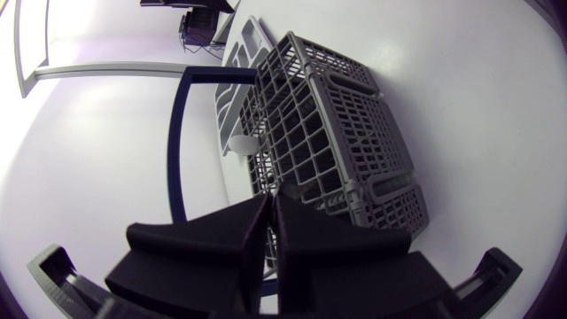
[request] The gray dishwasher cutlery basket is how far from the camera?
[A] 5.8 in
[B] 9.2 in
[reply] A
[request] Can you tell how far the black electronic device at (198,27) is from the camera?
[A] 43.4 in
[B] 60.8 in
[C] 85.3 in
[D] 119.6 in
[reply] A
